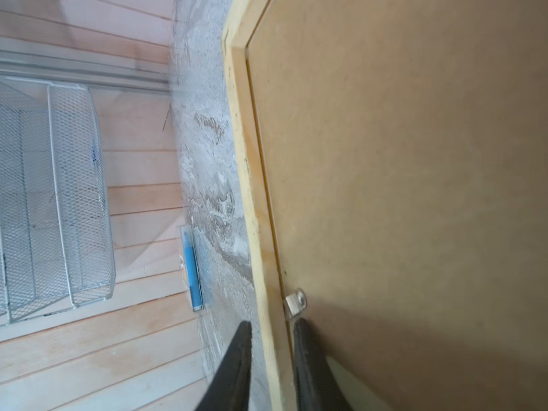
Along the viewing direction, how far away is the surface at (11, 249)?
A) 0.38 m
B) 0.63 m
A
Along the viewing direction, how far away is the surface at (343, 186)?
A) 0.07 m
B) 0.55 m
C) 0.28 m
D) 0.14 m
A
Along the viewing direction, how far away is the surface at (153, 363)?
A) 0.11 m
B) 0.51 m
C) 0.24 m
B
Along the viewing direction, how far away is the surface at (474, 219)?
A) 0.07 m
B) 0.03 m
C) 0.12 m
D) 0.04 m
D
Along the viewing direction, how far away is the surface at (42, 296)?
A) 0.39 m
B) 0.23 m
A
Along the viewing direction, how far away is the surface at (209, 39)?
A) 0.34 m
B) 0.20 m
B
Give me the direct distance from the surface at (232, 214) to the surface at (153, 363).
A) 0.24 m
B) 0.49 m
B
Is it more than 0.11 m from the camera to the surface at (232, 214)?
A) No
B) Yes
B
